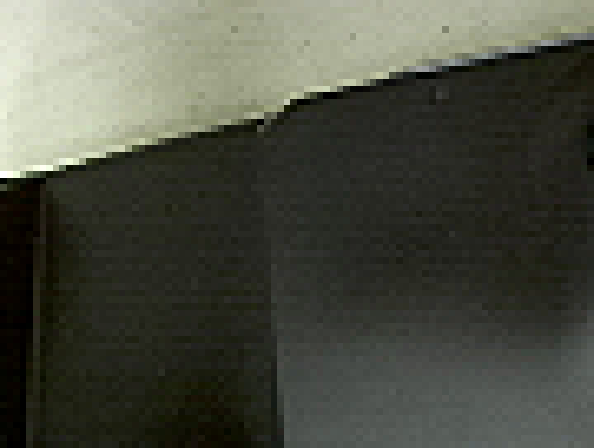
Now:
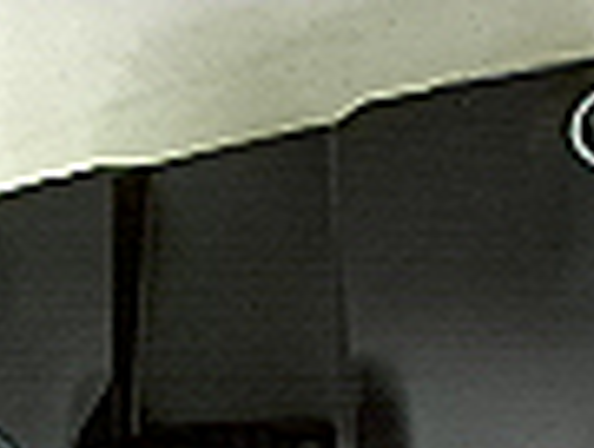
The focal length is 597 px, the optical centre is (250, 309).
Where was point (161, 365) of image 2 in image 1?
[61, 438]
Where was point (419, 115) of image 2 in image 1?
[375, 113]
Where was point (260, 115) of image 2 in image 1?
[202, 88]
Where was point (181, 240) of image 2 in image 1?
[82, 274]
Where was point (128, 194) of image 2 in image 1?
[4, 220]
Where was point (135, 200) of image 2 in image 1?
[16, 226]
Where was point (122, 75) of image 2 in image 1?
[38, 41]
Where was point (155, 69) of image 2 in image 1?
[76, 33]
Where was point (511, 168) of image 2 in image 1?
[505, 196]
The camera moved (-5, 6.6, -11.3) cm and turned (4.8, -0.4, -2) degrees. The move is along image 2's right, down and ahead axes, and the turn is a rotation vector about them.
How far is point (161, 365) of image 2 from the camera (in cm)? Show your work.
In image 1: (61, 438)
Lens distortion: small
Corrected for the turn = (61, 438) rotated by (-4.8, 0.4, 2) degrees = (56, 484)
Disparity in y = 484 - 365 = 119 px
Pixels from centre = 484 - 309 = 175 px
Depth = (focal length · move down - pixels from centre · move ahead) / disparity = (597 · 6.6 - 175 · (-11.3)) / 119 = (3940.2 - (-1977.5)) / 119 = 5917.7 / 119 = 49.7 cm
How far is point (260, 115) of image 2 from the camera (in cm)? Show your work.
In image 1: (202, 88)
Lens distortion: small
Corrected for the turn = (202, 88) rotated by (-4.8, 0.4, 2) degrees = (214, 142)
Disparity in x = 214 - 260 = -46 px
Pixels from centre = 214 - 250 = -36 px
Depth = (focal length · move right - pixels from centre · move ahead) / disparity = (597 · (-5) - (-36) · (-11.3)) / (-46) = (-2985 - 406.8) / (-46) = -3391.8 / (-46) = 73.7 cm
